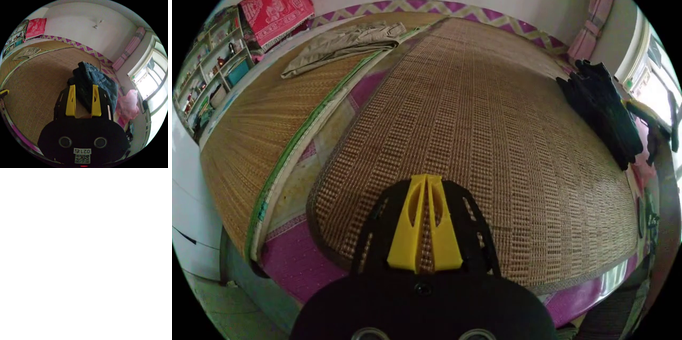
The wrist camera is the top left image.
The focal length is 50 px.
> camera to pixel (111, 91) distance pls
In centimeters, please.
39.8
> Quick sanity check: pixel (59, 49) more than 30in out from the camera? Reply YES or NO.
YES.
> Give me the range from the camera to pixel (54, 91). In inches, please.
13.3
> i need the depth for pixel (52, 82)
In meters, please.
0.378
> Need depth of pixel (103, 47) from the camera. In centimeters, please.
164.0
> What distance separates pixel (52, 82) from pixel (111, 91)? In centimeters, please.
52.7
